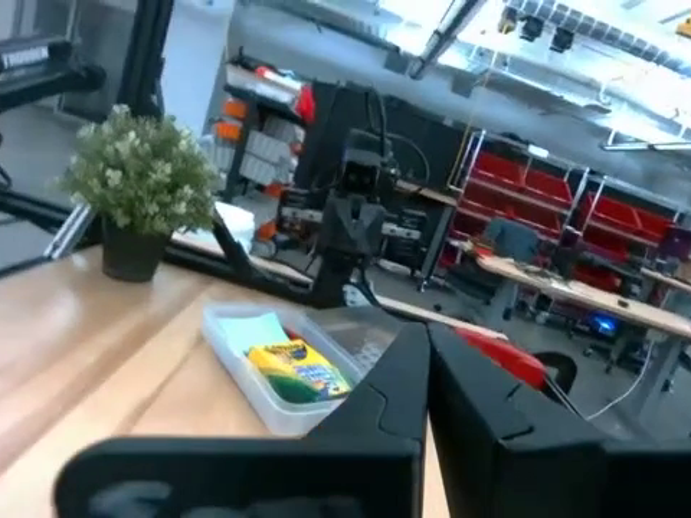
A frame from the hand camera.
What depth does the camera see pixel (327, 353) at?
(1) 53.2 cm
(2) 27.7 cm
1
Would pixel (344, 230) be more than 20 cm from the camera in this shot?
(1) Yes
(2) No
1
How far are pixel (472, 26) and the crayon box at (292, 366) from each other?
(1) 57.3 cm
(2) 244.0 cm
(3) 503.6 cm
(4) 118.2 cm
3
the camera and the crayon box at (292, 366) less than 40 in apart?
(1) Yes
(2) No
1
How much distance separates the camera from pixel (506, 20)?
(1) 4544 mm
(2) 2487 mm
1
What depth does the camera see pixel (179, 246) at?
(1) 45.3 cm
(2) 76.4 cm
2
